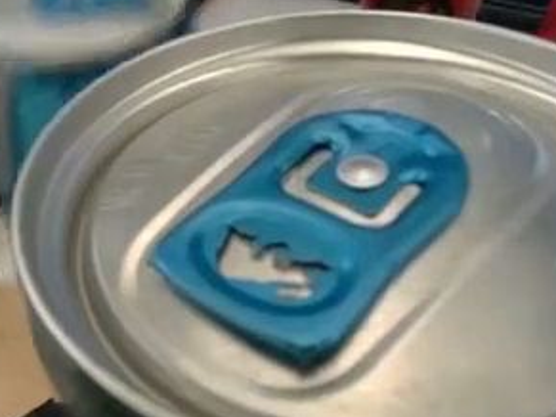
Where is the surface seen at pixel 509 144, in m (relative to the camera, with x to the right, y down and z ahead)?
(0.029, -0.008, 0.081)

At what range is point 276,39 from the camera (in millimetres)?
94

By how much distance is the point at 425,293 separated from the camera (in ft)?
0.219

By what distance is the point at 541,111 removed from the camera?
8.8cm

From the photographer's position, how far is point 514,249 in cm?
7.1

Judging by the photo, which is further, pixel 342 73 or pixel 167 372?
pixel 342 73

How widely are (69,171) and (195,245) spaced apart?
0.020 metres

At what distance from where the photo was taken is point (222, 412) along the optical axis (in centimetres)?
5.6

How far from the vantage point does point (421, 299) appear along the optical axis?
6.6cm

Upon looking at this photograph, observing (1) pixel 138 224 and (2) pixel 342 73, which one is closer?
(1) pixel 138 224

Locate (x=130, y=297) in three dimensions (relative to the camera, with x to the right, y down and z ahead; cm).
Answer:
(-1.6, 1.0, 6.5)

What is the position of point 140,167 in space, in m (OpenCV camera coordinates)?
(-0.018, -0.005, 0.078)

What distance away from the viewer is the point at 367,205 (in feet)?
0.242

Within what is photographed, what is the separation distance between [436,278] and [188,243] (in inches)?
1.08

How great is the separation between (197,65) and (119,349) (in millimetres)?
46

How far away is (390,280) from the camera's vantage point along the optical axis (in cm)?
6.7

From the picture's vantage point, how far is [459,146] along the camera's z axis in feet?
0.265

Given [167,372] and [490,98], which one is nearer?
[167,372]

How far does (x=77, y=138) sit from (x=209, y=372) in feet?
0.119

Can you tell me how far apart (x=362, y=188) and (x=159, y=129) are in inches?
1.12
